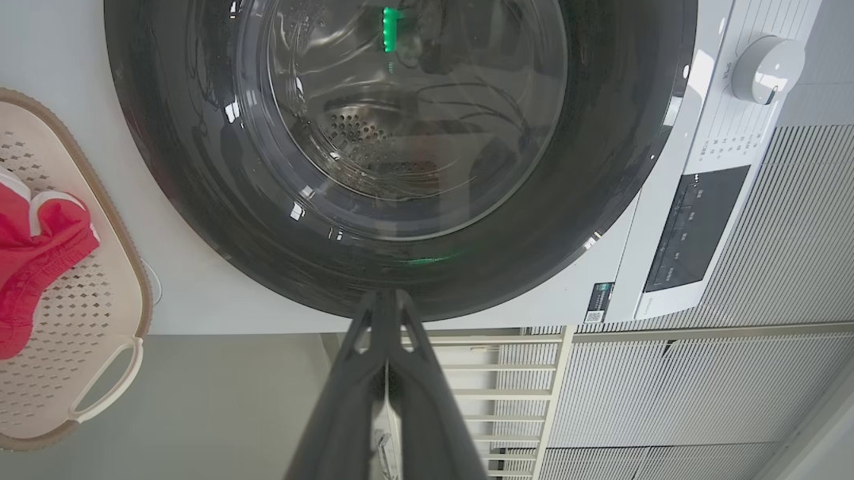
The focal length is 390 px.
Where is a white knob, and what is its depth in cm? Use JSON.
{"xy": [767, 70], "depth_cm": 31.4}
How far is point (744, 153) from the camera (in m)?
0.36
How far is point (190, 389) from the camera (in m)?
0.87
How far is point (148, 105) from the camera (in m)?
0.37
